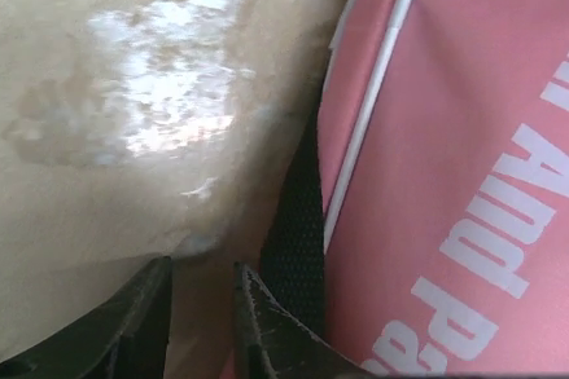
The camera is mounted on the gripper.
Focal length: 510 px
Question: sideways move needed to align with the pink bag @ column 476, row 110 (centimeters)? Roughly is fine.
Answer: right: 7

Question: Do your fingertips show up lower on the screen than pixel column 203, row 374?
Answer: no

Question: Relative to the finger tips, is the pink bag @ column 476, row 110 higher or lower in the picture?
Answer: higher

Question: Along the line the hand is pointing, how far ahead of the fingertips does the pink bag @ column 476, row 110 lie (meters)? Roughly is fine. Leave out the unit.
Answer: 0.02

